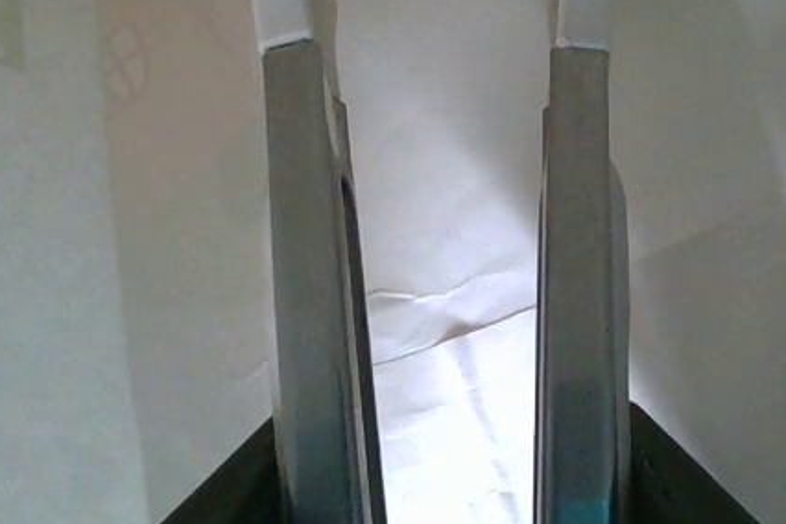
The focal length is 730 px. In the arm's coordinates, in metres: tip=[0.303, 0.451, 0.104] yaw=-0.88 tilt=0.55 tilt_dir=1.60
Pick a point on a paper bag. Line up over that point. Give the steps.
Paper bag: at (779, 34)
Where the gripper would land: (457, 441)
Offset right in the image ~ 0.032 m
Offset up in the image ~ 0.056 m
Image right, in the arm's axes = (cos(yaw), sin(yaw)) = (cos(-0.88), sin(-0.88)) = (0.637, -0.771)
Image up, in the arm's axes = (-sin(yaw), cos(yaw)) = (0.771, 0.637)
Move = offset right * image right + offset up * image up = 0.032 * (0.637, -0.771) + 0.056 * (0.771, 0.637) = (0.064, 0.011) m
Goal = tip + move = (0.303, 0.451) + (0.064, 0.011) = (0.367, 0.462) m
Length of the move = sqrt(0.064**2 + 0.011**2) = 0.065 m
Lined up before moving (within 0.02 m)? 0.065 >= 0.02, so no
